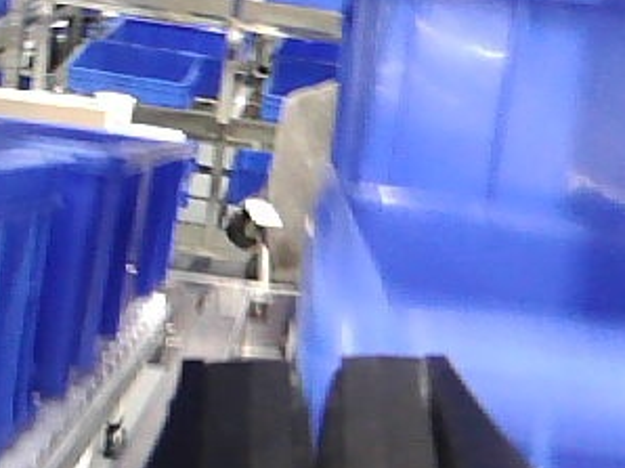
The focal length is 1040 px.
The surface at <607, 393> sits 0.24 m from the camera.
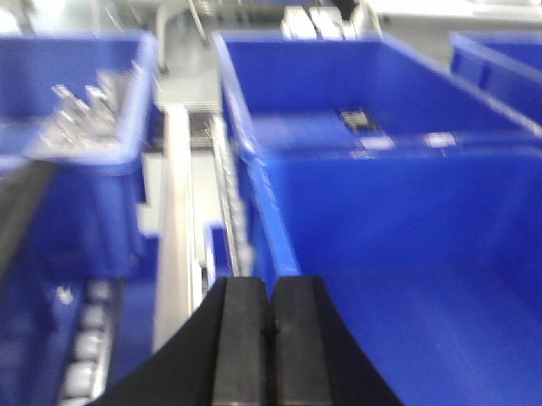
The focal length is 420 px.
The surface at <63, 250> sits 0.45 m from the camera.
